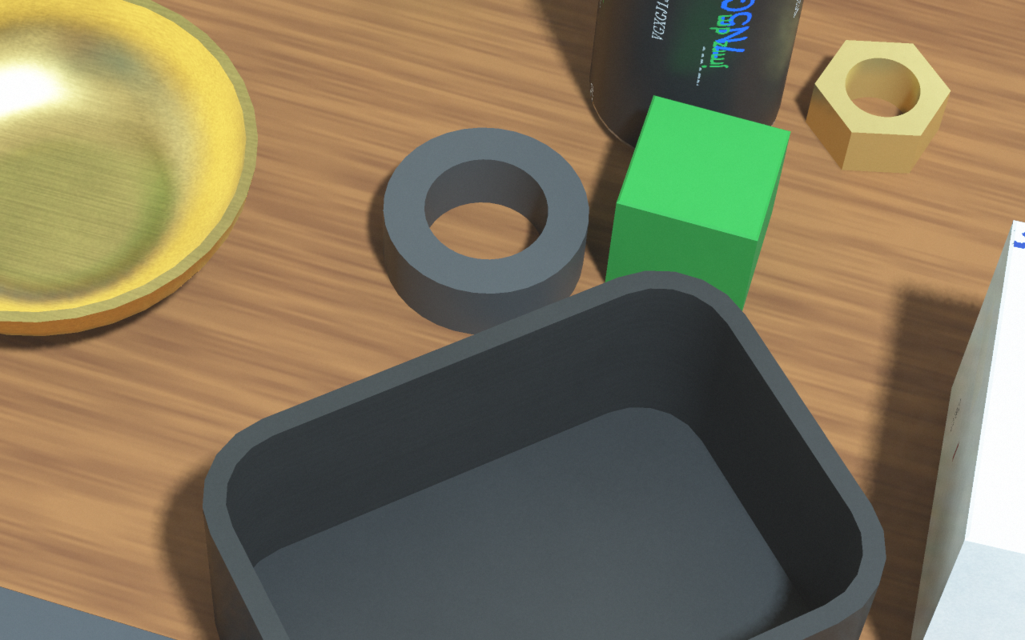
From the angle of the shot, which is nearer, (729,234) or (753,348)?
(753,348)

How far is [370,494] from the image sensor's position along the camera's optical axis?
0.604 metres

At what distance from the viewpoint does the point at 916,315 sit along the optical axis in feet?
2.151

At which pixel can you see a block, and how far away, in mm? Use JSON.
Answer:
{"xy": [697, 197], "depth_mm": 628}

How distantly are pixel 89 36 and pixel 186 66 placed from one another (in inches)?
1.16

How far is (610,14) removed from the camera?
0.647 m

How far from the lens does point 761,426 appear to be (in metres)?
0.587

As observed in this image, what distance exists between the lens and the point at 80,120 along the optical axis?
67.2 cm

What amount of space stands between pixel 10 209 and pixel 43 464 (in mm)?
76

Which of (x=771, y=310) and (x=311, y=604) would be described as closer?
(x=311, y=604)

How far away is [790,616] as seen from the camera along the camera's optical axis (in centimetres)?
60.1

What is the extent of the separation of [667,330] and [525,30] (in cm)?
13.6

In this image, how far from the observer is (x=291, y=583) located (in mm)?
599

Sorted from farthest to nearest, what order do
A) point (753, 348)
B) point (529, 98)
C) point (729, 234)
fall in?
1. point (529, 98)
2. point (729, 234)
3. point (753, 348)

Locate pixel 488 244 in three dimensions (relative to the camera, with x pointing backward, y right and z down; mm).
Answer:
(-661, -6, -20)

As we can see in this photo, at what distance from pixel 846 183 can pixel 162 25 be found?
0.189 meters

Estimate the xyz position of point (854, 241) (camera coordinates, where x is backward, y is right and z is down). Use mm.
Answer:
(-668, 91, -21)

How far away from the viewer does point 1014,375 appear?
0.556 m
